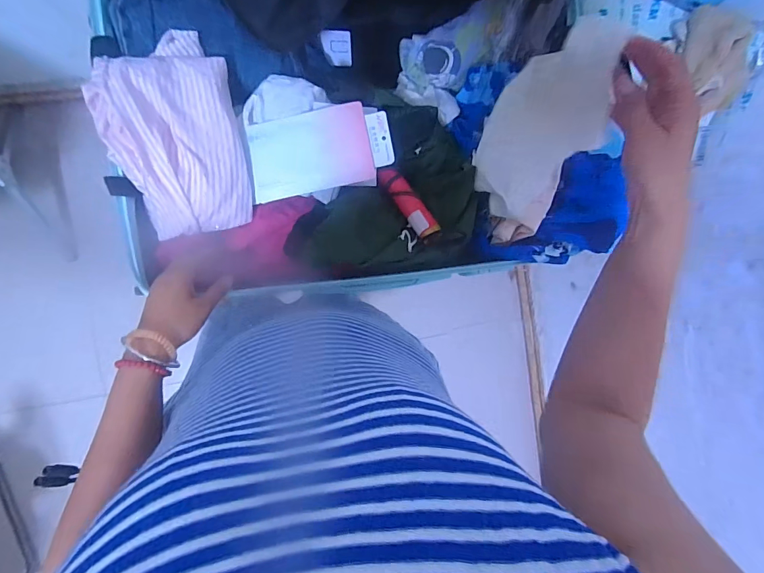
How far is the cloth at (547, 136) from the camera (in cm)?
48.1
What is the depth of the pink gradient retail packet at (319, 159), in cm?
51.7
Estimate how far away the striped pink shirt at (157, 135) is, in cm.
47.8
